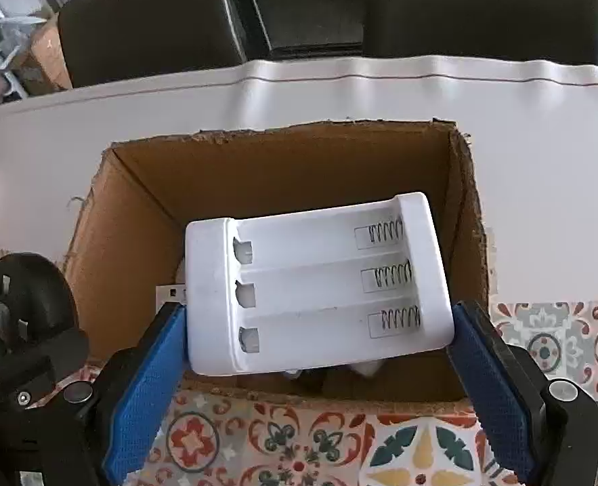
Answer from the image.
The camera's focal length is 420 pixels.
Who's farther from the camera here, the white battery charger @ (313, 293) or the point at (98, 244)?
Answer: the point at (98, 244)
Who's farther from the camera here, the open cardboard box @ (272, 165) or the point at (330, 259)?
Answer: the open cardboard box @ (272, 165)
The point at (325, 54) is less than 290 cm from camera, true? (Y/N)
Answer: Y
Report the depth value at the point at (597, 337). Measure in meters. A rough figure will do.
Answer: 0.27 m
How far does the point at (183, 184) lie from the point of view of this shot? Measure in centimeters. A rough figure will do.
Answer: 29 cm
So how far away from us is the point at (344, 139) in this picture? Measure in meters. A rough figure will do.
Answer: 0.23 m
